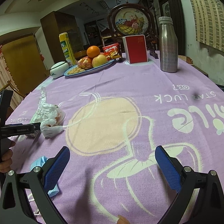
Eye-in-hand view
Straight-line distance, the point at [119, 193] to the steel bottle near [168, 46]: 41.7 cm.
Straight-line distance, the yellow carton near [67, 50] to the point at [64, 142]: 65.6 cm.
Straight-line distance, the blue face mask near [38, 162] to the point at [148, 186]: 16.9 cm.
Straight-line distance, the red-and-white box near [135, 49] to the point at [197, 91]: 33.6 cm.
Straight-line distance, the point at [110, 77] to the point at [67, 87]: 18.6 cm.
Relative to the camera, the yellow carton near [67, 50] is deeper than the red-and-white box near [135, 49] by 15.6 cm.
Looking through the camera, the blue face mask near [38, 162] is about 12.9 cm away.
